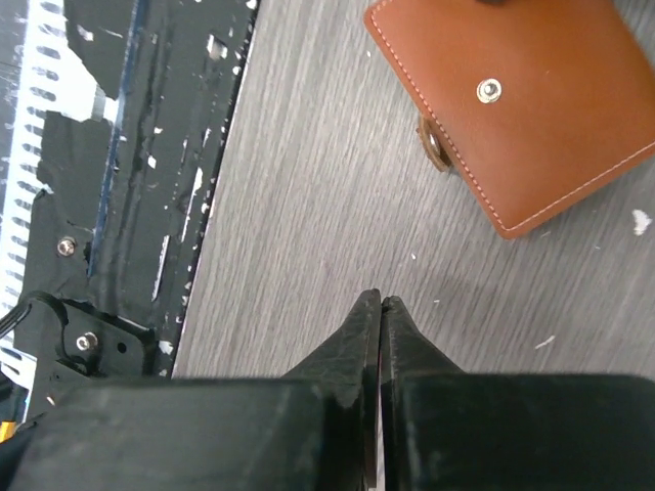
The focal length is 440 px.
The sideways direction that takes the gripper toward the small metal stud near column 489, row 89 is right.
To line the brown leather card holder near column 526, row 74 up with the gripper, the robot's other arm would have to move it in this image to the left.
